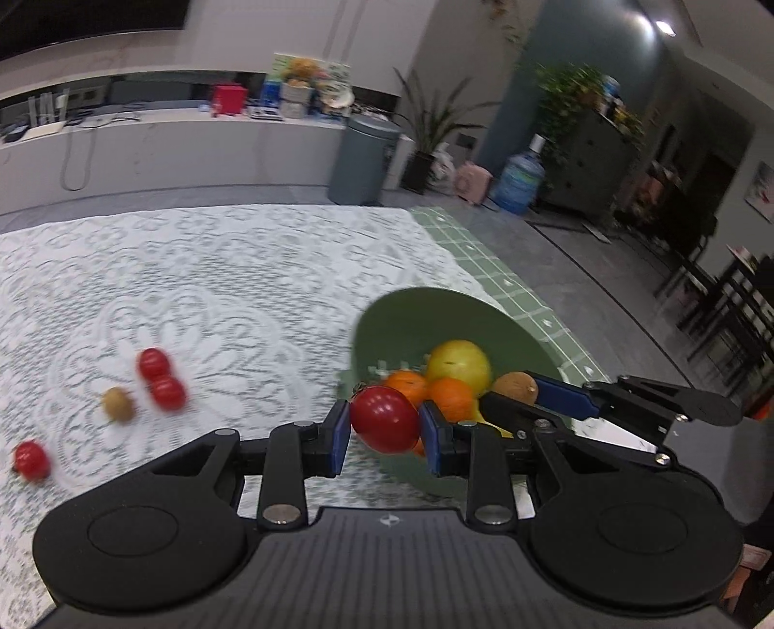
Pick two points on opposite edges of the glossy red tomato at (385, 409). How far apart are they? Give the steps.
Physical size: about 2.8 cm
Opposite edges: (385, 386), (385, 453)
Apparent size = 453 - 386 = 67 px
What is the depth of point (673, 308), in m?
2.289
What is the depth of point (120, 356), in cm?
25.9
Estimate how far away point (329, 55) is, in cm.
137.3
